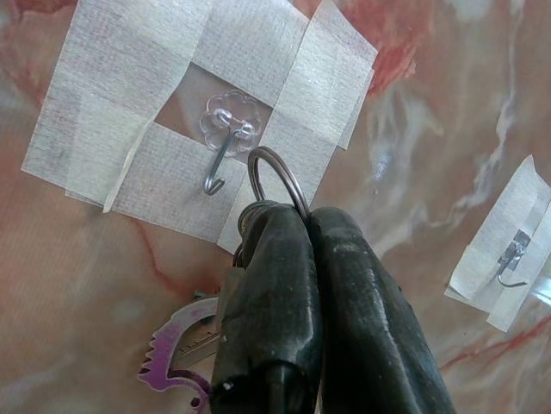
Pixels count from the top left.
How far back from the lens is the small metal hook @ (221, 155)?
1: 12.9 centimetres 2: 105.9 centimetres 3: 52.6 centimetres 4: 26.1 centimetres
1
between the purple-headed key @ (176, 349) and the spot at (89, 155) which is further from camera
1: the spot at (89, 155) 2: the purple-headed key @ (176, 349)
2
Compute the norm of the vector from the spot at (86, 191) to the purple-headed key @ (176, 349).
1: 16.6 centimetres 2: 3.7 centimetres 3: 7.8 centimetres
3
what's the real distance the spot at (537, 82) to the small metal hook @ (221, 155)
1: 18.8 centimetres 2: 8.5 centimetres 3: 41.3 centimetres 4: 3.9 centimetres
1
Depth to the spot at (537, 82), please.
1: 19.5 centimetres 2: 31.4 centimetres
1
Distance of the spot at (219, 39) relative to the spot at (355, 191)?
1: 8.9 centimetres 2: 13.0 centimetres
1
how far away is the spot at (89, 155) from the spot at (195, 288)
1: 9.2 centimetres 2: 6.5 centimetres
2
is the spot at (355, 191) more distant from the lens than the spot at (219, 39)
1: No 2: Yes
2
